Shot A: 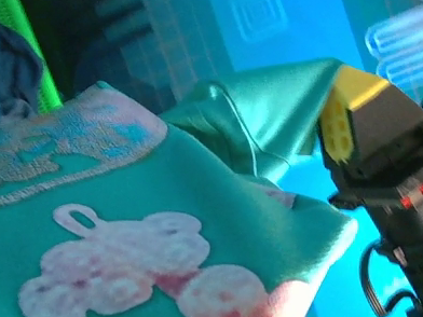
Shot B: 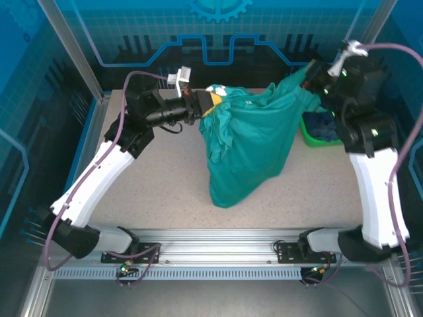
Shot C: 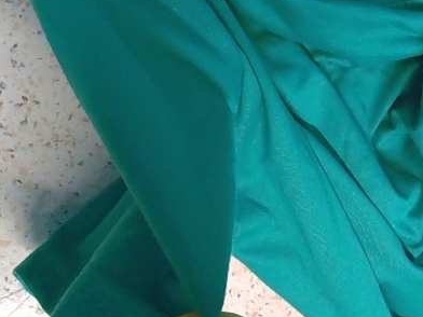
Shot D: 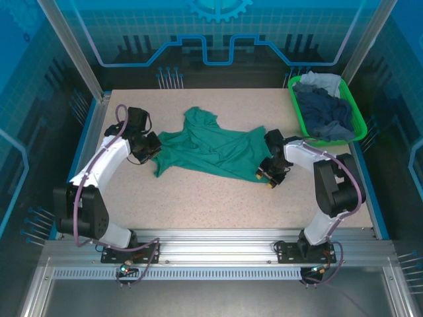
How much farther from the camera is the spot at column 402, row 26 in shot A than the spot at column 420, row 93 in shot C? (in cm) 38.5 centimetres
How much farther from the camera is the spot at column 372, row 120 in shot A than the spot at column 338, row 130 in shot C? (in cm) 3.7 centimetres
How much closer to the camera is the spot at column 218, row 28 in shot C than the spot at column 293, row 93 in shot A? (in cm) 7.8 centimetres
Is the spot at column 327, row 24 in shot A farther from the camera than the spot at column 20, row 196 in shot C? Yes
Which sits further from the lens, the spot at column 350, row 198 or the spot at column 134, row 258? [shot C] The spot at column 350, row 198
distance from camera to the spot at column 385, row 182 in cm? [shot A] 26.5 centimetres
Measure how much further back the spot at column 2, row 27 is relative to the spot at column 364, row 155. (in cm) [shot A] 39.0 centimetres
